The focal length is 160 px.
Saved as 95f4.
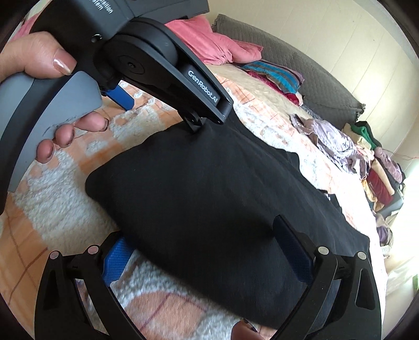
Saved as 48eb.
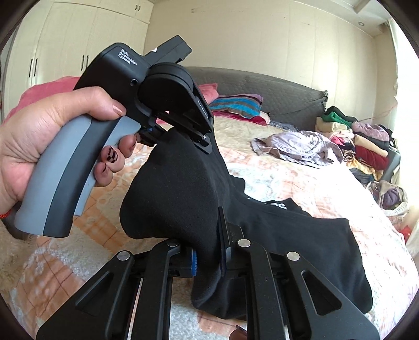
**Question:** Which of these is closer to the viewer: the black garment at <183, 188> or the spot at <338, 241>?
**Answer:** black garment at <183, 188>

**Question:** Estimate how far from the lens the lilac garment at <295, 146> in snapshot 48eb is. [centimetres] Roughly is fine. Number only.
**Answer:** 67

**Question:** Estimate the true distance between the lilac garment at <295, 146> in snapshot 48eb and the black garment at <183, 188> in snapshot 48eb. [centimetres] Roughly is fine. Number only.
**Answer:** 73

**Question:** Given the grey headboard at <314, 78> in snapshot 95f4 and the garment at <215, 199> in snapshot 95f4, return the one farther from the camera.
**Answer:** grey headboard

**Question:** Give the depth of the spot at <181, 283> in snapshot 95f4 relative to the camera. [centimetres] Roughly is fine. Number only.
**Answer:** 8

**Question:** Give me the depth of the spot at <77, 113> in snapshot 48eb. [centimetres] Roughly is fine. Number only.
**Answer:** 7

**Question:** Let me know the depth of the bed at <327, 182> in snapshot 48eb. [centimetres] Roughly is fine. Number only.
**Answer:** 47

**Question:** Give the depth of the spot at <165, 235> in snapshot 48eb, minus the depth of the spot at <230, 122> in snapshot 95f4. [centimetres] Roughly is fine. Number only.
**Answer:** -12

